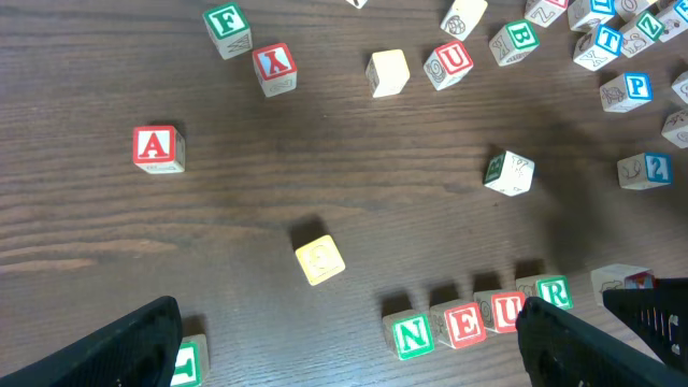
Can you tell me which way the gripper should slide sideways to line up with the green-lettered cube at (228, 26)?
left
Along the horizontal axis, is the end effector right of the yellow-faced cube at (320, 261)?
yes
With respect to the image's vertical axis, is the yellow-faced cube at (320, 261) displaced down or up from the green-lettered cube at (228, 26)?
down
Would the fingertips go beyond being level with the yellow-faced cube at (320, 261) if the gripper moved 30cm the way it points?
yes
